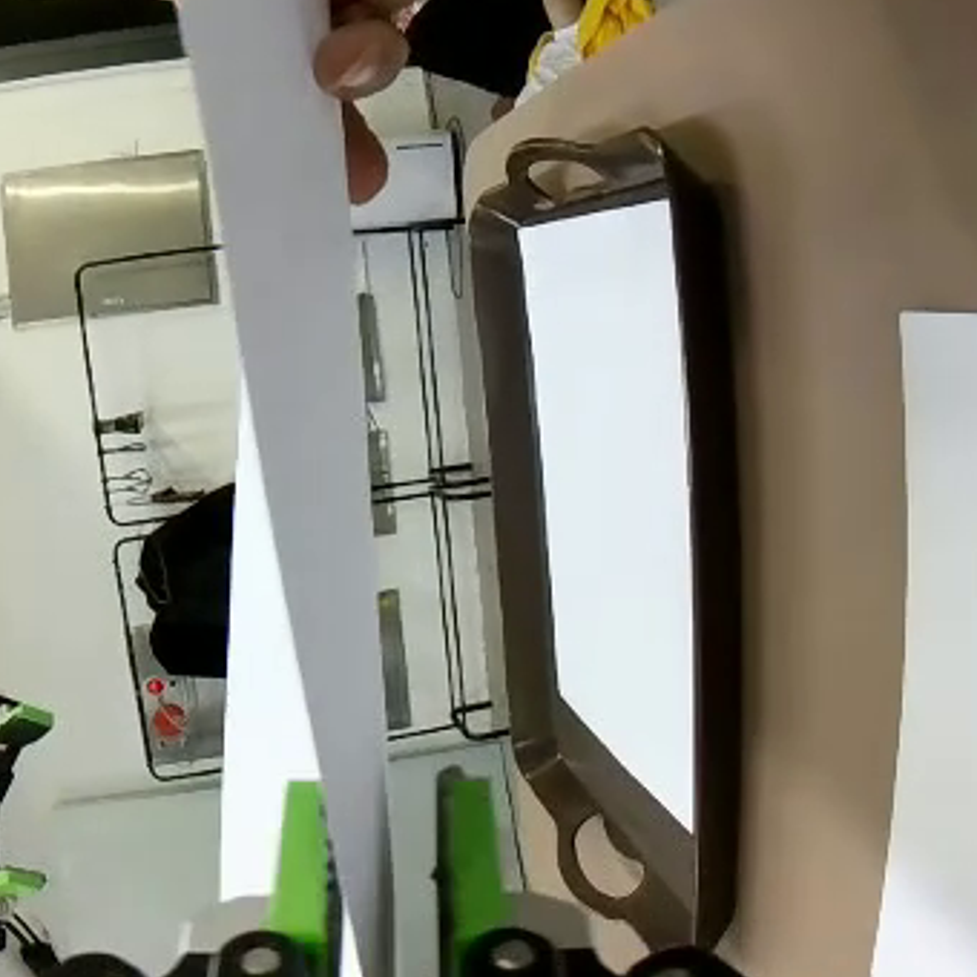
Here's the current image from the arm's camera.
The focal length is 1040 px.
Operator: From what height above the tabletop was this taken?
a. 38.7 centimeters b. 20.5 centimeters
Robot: b
